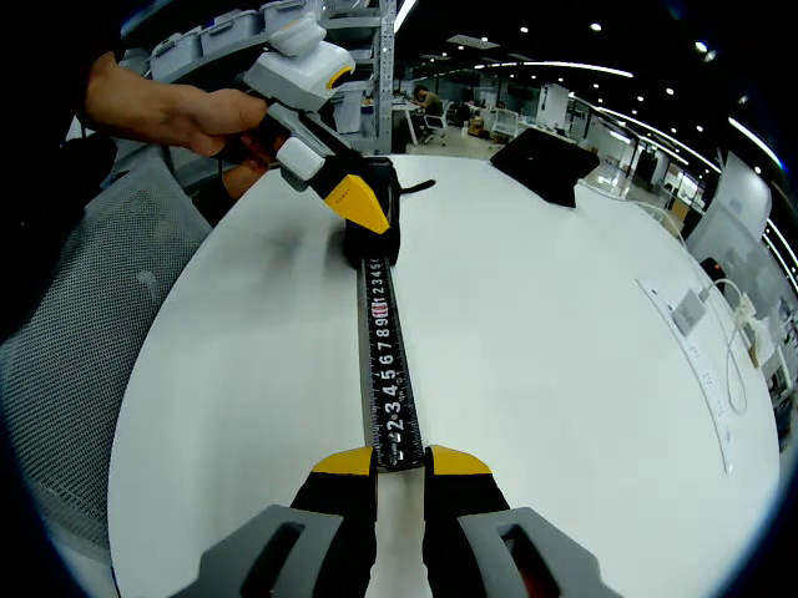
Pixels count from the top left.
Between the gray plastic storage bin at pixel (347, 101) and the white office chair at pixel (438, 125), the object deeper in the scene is the white office chair.
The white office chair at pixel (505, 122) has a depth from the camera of 366.5 cm.
